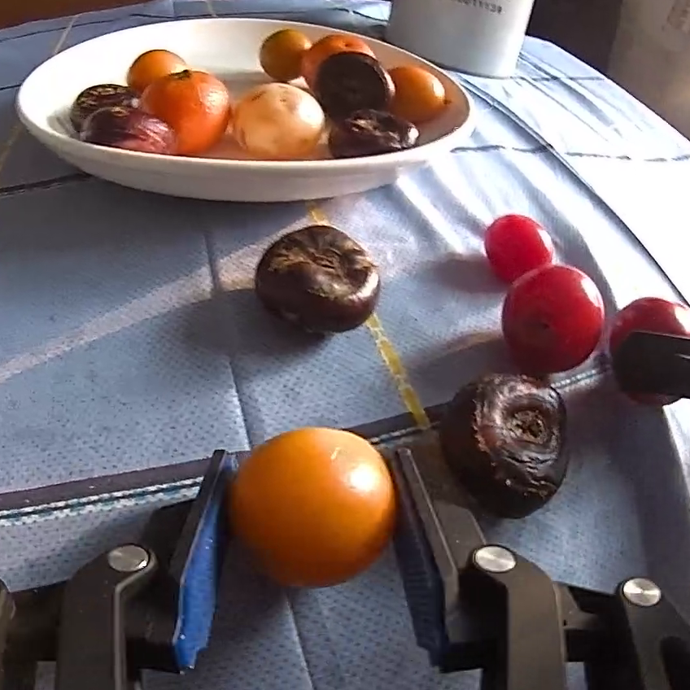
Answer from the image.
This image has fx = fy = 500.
1. What does the orange seen at (309, 502) measure across in millimeters?
35 mm
2. Determine the physical width of the dark brown fruit seen at (318, 278). (Unit: millimeters)
41 mm
3. For this image, determine the depth of the white bowl seen at (224, 46). (Unit: millimeters)
Looks like 327 mm.
